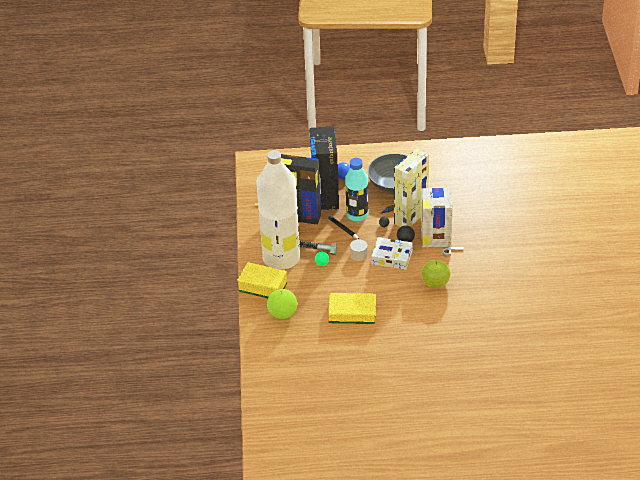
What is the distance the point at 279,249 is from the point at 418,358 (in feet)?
1.390

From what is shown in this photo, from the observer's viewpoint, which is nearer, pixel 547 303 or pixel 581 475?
pixel 581 475

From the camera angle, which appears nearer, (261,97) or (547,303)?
(547,303)

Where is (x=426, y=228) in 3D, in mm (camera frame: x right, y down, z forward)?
(246, -27, 3546)

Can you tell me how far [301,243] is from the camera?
3.586 metres

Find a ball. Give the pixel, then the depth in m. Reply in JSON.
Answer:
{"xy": [405, 233], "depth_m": 3.570}

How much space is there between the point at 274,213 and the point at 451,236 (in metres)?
0.432

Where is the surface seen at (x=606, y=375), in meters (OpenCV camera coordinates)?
(0.613, 0.290, 3.280)

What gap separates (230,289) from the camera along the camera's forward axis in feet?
15.676

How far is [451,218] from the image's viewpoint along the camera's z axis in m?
3.524

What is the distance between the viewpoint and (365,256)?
356.1 cm

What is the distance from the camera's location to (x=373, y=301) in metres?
3.421

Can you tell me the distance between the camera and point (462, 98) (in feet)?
17.843

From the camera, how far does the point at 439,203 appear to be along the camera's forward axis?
3.515m

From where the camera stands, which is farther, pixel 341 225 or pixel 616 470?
pixel 341 225

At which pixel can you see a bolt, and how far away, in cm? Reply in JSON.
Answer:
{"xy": [320, 246], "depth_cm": 357.5}

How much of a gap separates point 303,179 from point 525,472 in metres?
0.894

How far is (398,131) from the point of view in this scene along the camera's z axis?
5.316 metres

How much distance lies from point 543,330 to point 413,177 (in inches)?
18.54
